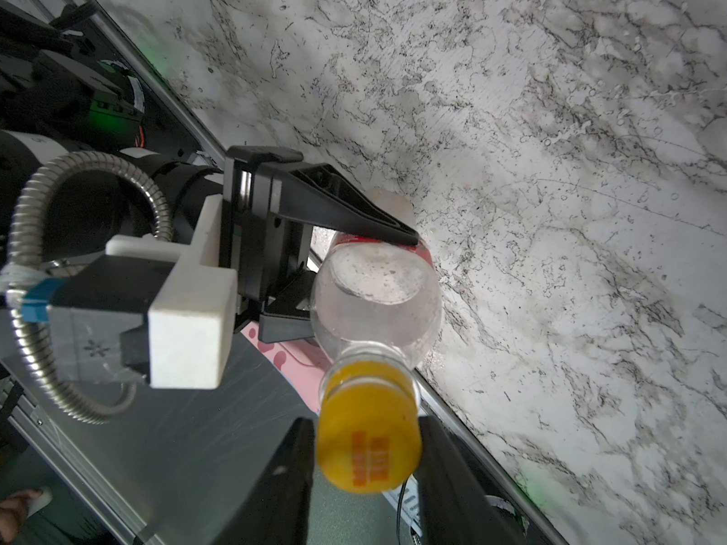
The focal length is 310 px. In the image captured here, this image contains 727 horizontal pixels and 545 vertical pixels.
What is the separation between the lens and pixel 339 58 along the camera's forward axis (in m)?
0.28

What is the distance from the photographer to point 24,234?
0.11m

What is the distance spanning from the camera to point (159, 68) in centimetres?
32.0

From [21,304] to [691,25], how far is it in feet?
1.38

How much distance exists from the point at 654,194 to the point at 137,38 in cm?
51.5

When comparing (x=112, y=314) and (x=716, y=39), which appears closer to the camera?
(x=112, y=314)

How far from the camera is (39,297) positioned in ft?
0.32

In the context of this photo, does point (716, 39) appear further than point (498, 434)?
No

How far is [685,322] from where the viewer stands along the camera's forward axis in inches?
10.49

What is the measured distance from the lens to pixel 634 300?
271 millimetres

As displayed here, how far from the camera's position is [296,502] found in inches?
3.03

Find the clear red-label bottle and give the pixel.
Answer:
(375, 292)

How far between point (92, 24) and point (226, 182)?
34.6 centimetres

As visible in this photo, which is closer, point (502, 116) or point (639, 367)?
point (502, 116)

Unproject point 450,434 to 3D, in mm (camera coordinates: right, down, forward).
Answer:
(96, 167, 340)

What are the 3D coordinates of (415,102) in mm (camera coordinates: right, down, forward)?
(47, -145, 273)

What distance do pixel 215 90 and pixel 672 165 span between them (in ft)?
1.38

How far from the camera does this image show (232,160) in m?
0.15
